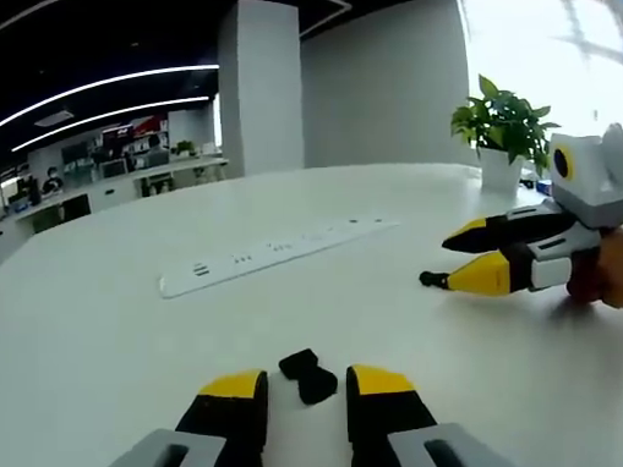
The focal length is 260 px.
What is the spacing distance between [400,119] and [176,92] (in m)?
4.235

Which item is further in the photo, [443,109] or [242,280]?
[443,109]

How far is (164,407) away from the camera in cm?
9.6

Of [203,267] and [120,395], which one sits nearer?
[120,395]

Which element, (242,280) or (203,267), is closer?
(242,280)

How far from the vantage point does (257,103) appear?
6.534 ft

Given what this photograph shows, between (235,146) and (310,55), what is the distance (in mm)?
1670

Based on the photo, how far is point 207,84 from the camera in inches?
162.96

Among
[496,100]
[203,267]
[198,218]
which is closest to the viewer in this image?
[203,267]

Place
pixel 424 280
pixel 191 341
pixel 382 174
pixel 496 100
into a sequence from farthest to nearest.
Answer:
pixel 382 174
pixel 496 100
pixel 424 280
pixel 191 341

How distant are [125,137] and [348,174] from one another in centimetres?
377.7

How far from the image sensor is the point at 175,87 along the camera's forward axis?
3.932 metres

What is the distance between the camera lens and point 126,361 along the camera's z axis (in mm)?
121

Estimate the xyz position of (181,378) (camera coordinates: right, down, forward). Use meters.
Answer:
(-0.073, 0.082, 0.117)

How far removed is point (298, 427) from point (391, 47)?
2.689 metres

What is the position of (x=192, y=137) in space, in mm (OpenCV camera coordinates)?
(-2630, -2200, 5116)

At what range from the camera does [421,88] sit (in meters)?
1.843

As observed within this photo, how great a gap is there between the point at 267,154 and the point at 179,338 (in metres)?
2.207

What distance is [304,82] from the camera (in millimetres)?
2904

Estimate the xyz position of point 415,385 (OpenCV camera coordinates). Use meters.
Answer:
(0.057, 0.080, 0.113)

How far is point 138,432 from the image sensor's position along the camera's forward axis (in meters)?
0.078

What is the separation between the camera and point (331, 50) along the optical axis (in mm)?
2418

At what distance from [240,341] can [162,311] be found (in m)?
0.078
